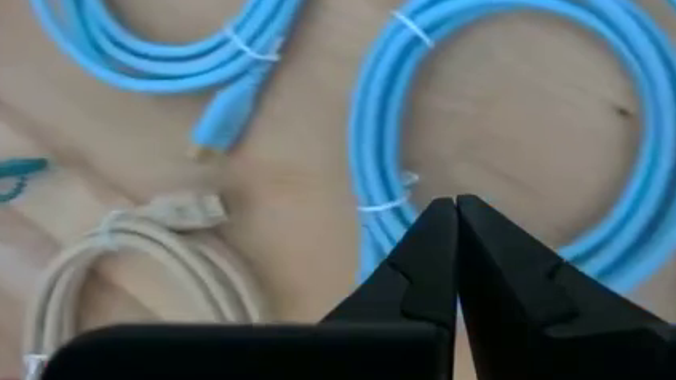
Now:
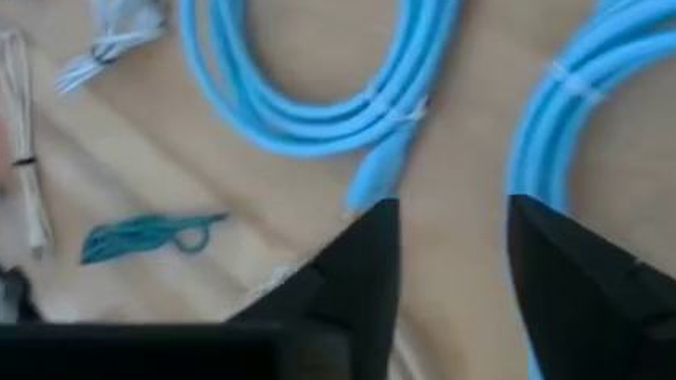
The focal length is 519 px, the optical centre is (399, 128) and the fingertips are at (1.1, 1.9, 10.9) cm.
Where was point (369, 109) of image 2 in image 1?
[224, 48]
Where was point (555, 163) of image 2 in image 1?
[392, 97]
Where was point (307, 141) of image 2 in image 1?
[156, 77]
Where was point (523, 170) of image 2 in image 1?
[364, 102]
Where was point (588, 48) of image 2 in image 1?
out of view
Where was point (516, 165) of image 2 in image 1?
[359, 97]
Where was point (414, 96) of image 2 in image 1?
[270, 39]
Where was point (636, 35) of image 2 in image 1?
out of view
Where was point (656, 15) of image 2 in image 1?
out of view
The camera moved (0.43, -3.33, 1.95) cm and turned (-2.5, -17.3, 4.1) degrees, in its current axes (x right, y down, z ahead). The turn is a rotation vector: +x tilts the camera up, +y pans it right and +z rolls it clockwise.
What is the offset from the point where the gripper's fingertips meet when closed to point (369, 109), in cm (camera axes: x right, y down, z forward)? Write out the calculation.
Same point in image 1: (224, 48)
Lens distortion: small
Corrected for the turn = (224, 48) rotated by (2.5, 17.3, -4.1) degrees = (380, 36)
Parallax in y = 36 - 109 = -73 px
Pixels from centre = 36 - 128 = -92 px
Depth = (focal length * move down - pixels from centre * move ahead) / parallax = (519 * (-3.33) - (-92) * 1.95) / (-73) = (-1728.27 - (-179.4)) / (-73) = -1548.87 / (-73) = 21.2 cm
Right of the camera = (x - centre x) * depth / focal length = (369 - 399) * 21.2 / 519 = -1.2 cm
Down from the camera = (y - centre y) * depth / focal length = (109 - 128) * 21.2 / 519 = -0.8 cm
Offset = (right, down, depth) - fingertips = (-1.2, -0.8, 21.2) - (1.1, 1.9, 10.9) = (-2.3, -2.7, 10.3) cm
Between the fingers? no
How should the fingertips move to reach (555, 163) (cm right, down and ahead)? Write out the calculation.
Same point in image 1: (392, 97)
Lens distortion: small
Corrected for the turn = (392, 97) rotated by (2.5, 17.3, -4.1) degrees = (550, 67)
Parallax in y = 67 - 163 = -96 px
Pixels from centre = 67 - 128 = -61 px
Depth = (focal length * move down - pixels from centre * move ahead) / parallax = (519 * (-3.33) - (-61) * 1.95) / (-96) = (-1728.27 - (-118.95)) / (-96) = -1609.32 / (-96) = 16.8 cm
Right of the camera = (x - centre x) * depth / focal length = (555 - 399) * 16.8 / 519 = 5.0 cm
Down from the camera = (y - centre y) * depth / focal length = (163 - 128) * 16.8 / 519 = 1.1 cm
Offset = (right, down, depth) - fingertips = (5.0, 1.1, 16.8) - (1.1, 1.9, 10.9) = (3.9, -0.8, 5.9) cm
Between the fingers? no
